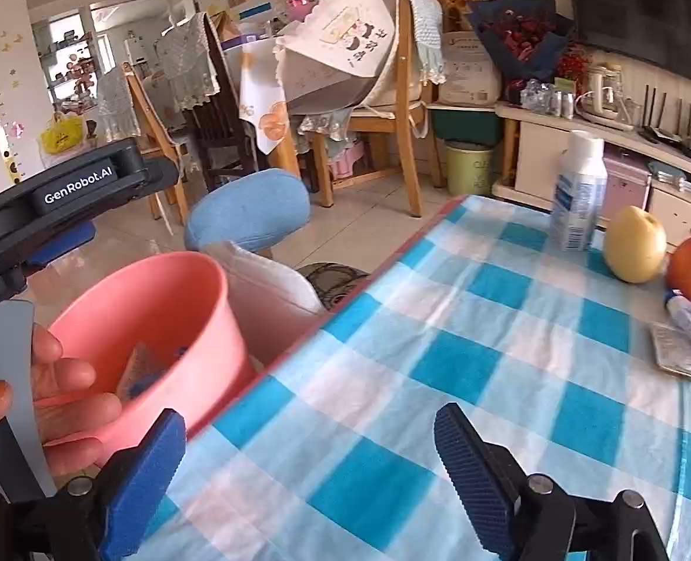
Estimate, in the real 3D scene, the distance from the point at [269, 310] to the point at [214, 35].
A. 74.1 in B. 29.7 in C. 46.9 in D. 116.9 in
C. 46.9 in
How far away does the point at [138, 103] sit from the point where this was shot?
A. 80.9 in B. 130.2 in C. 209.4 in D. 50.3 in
D. 50.3 in
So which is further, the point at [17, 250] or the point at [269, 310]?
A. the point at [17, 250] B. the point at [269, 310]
B. the point at [269, 310]
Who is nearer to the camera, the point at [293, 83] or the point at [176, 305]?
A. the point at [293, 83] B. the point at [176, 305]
B. the point at [176, 305]
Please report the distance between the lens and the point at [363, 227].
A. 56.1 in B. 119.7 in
A. 56.1 in
